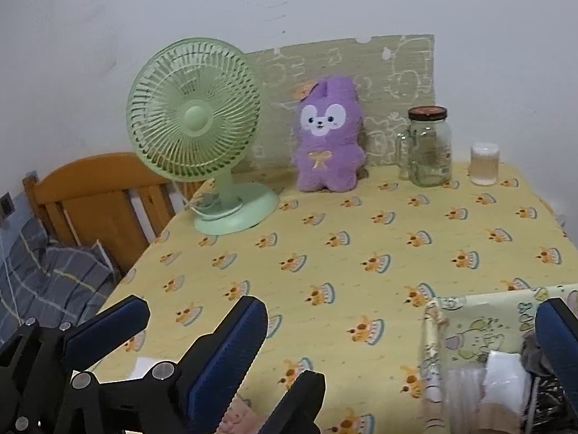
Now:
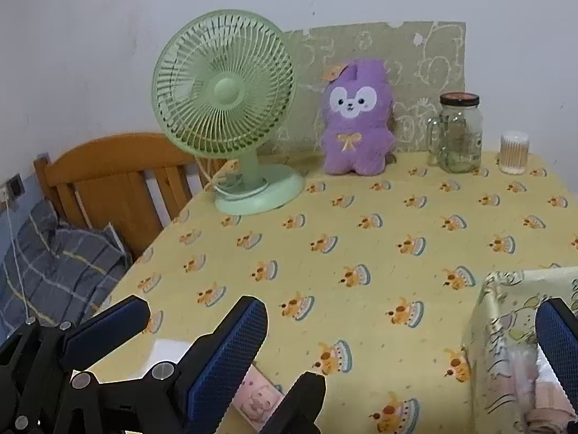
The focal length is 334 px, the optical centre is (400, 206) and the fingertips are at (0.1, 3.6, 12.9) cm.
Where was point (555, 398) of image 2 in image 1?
[496, 418]
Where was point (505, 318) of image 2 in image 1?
[451, 340]
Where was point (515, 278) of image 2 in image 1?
[456, 303]
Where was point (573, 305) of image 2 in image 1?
[523, 325]
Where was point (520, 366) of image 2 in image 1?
[470, 384]
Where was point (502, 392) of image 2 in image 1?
[429, 416]
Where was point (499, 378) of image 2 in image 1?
[428, 402]
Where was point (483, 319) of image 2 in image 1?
[423, 343]
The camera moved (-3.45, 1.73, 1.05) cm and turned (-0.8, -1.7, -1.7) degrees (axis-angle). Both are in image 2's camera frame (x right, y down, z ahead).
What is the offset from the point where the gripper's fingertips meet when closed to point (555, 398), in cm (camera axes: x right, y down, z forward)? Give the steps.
Same point in image 1: (496, 418)
Lens distortion: too large to triangulate
Estimated depth ≈ 18.5 cm
Right of the camera ≈ 10.7 cm
Down from the camera ≈ 13.2 cm
Offset = (right, down, depth) − fingertips = (10.7, 13.2, 18.5) − (0.1, 3.6, 12.9) = (10.6, 9.6, 5.6) cm
Between the fingers? no
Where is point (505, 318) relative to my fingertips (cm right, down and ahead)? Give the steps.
Same point in image 1: (451, 340)
Lens distortion: too large to triangulate
Estimated depth ≈ 23.4 cm
Right of the camera ≈ 8.0 cm
Down from the camera ≈ 8.5 cm
Offset = (right, down, depth) − fingertips = (8.0, 8.5, 23.4) − (0.1, 3.6, 12.9) = (7.9, 4.9, 10.5) cm
Between the fingers? no
